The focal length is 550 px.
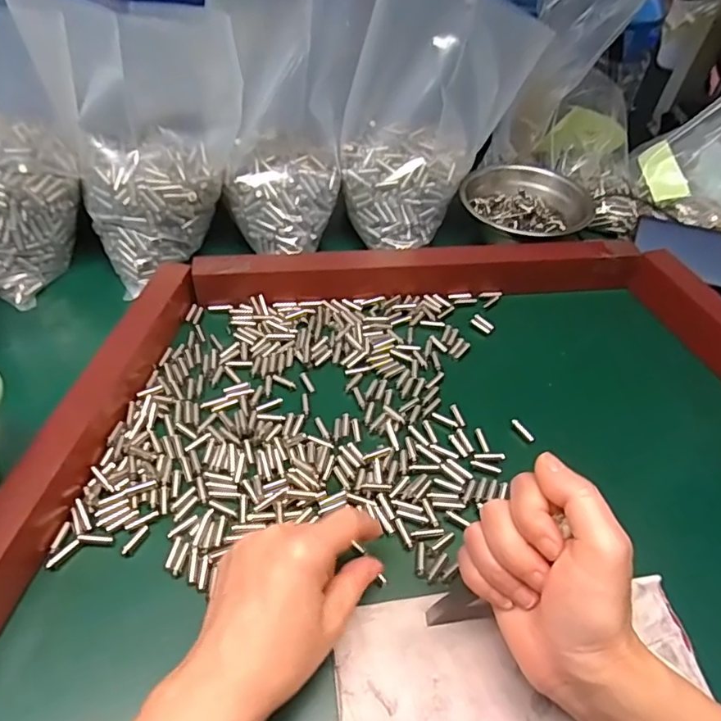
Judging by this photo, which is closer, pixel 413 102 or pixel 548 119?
pixel 413 102

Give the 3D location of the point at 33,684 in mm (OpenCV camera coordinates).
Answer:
(-171, 169, 269)

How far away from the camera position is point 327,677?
280 mm

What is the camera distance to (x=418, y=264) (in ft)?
1.681

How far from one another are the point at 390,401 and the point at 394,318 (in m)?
0.095

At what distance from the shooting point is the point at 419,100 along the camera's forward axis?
507 millimetres

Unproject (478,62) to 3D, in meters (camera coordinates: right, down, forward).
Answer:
(0.100, -0.253, 0.497)

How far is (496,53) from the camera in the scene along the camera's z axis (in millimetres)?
503

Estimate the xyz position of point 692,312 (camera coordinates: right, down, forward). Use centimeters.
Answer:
(27.4, -3.8, 46.9)

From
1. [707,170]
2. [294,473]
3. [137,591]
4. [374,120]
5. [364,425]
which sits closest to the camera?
[137,591]

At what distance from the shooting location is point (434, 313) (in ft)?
1.626

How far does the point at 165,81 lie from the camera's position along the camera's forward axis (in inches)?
18.51

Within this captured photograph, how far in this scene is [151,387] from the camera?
408 millimetres

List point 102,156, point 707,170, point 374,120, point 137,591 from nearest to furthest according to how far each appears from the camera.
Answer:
point 137,591 → point 102,156 → point 374,120 → point 707,170

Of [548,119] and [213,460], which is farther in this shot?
[548,119]

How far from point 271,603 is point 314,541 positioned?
34 millimetres

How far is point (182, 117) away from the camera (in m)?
0.495

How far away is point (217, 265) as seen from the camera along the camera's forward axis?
0.467 m

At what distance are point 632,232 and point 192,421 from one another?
45.9 centimetres

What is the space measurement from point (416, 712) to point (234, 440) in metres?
0.204

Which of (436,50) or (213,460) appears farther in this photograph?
(436,50)

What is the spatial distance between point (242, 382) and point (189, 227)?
166mm

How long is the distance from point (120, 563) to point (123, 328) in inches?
6.84
